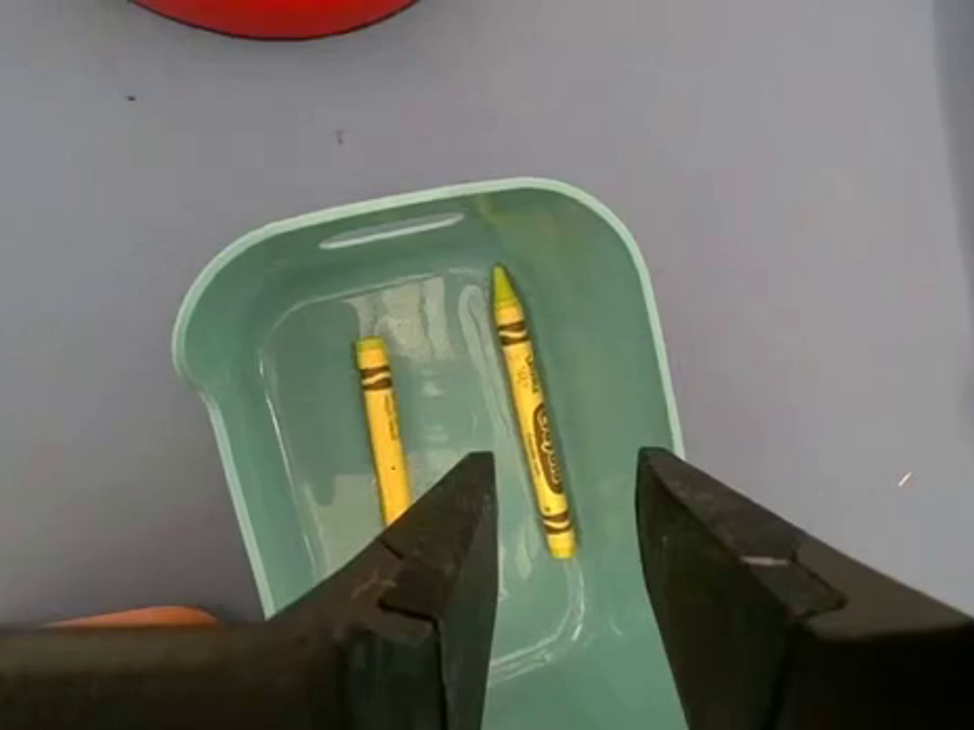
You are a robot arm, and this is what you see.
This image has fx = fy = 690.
Q: What do the fingertips have to move, sideways, up/down and forward/back, to reach the teal tray at (217,378)? Reply in plain English.
A: It's 7.3 centimetres left, 0.3 centimetres up and 4.6 centimetres forward.
